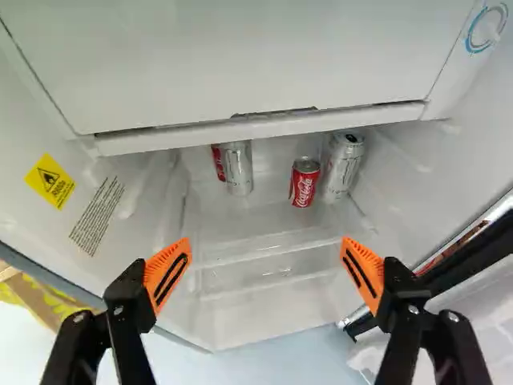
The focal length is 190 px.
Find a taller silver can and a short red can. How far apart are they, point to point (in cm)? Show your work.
Taller silver can: pixel (342, 170), depth ≈ 36.6 cm
Short red can: pixel (304, 186), depth ≈ 38.5 cm
Offset in the image plane ≈ 7.4 cm
Depth offset = 38.5 - 36.6 = 1.9 cm
Straight-line distance = √(offset in the image plane² + depth offset²) = √(7.4² + 1.9²) = 7.6 cm
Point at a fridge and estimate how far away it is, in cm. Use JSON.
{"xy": [426, 152], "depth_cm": 25.9}
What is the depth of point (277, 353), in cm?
56.6
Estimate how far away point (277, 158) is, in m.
0.530
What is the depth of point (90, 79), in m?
0.125
